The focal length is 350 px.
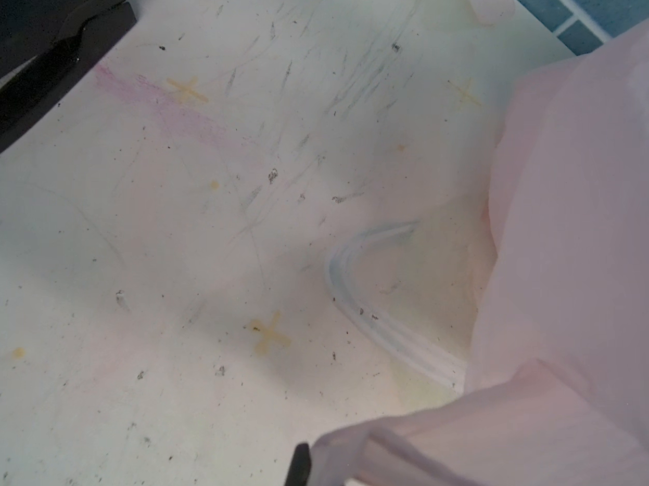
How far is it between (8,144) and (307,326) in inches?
6.71

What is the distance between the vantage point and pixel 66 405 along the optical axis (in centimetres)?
15.1

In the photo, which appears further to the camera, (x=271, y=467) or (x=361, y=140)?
(x=361, y=140)

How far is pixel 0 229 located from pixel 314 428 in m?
0.179

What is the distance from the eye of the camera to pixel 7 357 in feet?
0.483

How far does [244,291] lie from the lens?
0.188 meters

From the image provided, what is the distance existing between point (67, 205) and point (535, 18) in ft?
1.262

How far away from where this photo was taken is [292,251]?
20.2cm

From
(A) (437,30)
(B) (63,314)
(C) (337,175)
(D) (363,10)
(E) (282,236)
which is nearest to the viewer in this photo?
(B) (63,314)

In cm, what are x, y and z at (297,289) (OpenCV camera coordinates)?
(-1.6, 2.6, 19.8)

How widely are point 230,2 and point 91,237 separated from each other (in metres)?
0.159

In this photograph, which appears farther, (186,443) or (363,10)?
(363,10)

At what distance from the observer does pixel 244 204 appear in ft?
0.650

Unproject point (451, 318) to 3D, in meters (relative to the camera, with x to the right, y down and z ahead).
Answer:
(0.081, 0.046, 0.228)

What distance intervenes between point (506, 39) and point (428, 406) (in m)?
0.282

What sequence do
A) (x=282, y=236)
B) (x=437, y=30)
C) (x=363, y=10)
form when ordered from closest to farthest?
(x=282, y=236)
(x=363, y=10)
(x=437, y=30)

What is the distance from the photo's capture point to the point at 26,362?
0.149m

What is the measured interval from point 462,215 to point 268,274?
0.143 metres

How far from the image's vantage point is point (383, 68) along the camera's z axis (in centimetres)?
25.3

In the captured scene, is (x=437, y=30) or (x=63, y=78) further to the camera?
(x=437, y=30)

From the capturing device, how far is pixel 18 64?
145 millimetres

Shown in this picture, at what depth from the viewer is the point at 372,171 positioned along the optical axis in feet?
0.760

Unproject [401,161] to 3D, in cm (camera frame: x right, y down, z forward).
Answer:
(5.1, -5.0, 24.1)
